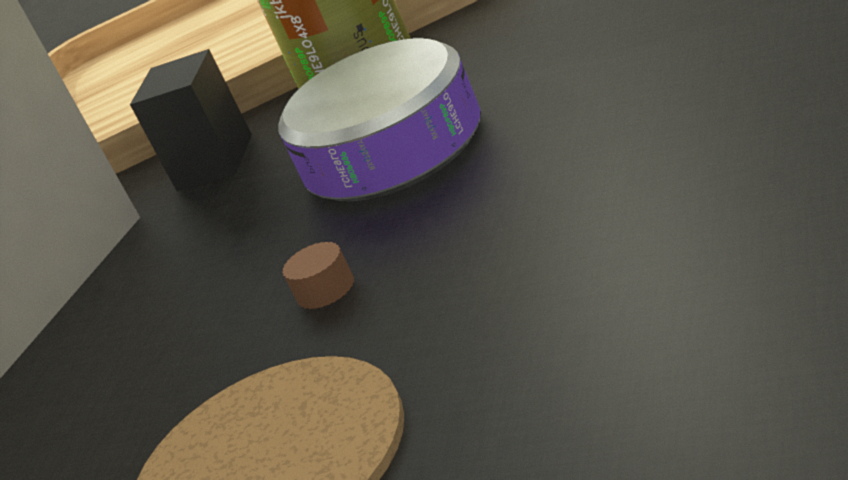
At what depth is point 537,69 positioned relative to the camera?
640 millimetres

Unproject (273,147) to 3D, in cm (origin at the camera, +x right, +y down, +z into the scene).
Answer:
(-7.3, -4.5, 67.8)

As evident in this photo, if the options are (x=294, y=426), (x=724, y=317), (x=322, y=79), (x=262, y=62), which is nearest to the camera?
(x=724, y=317)

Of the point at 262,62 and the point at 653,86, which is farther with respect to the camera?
the point at 262,62

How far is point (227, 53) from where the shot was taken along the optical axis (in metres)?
0.81

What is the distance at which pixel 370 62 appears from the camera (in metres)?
0.63

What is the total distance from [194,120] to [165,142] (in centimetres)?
2.0

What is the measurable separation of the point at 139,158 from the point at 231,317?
0.652 ft

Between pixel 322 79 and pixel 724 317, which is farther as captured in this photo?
pixel 322 79

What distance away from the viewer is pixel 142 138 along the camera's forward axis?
0.72m

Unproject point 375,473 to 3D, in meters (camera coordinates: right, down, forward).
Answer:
(-0.015, 0.072, 0.433)

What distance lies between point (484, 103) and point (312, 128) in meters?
0.09

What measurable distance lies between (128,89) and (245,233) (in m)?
0.24

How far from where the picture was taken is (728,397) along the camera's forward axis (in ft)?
1.33

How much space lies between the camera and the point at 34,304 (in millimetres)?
605

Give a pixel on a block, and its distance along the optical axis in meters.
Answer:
(192, 120), 0.655 meters

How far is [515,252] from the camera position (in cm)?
51.5

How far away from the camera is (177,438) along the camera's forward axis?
489 millimetres
